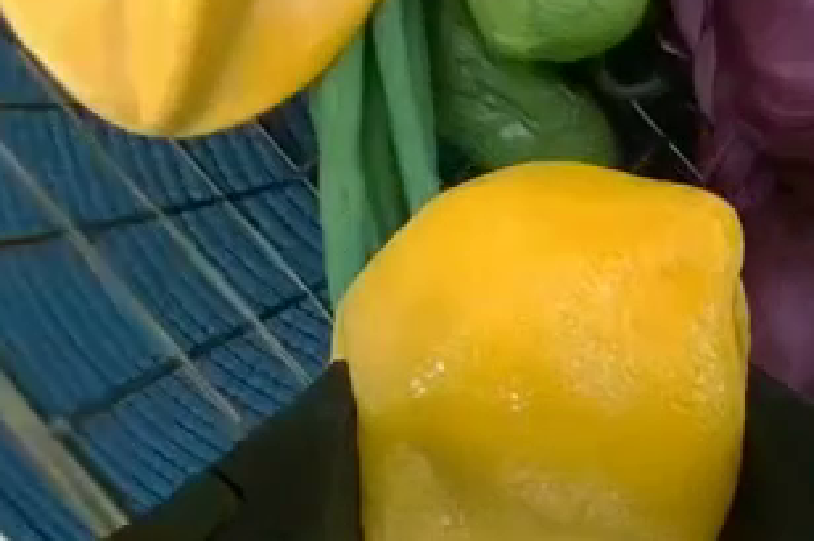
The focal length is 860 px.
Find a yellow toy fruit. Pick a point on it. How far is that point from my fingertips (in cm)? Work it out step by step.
Where the fingertips would meet: pixel (515, 397), depth ~ 11.0 cm
Yellow toy fruit: pixel (543, 336), depth ~ 8.3 cm
Forward = object depth - fingertip depth = 8.3 - 11.0 = -2.7 cm
Right of the fingertips ~ 0.0 cm
Down from the fingertips ~ -1.1 cm
Straight-line distance = sqrt(forward**2 + right**2 + down**2) = sqrt((-2.7)**2 + 0.0**2 + (-1.1)**2) = 2.9 cm
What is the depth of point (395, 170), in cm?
16.4
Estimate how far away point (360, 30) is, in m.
0.162
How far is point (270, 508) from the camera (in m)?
0.067
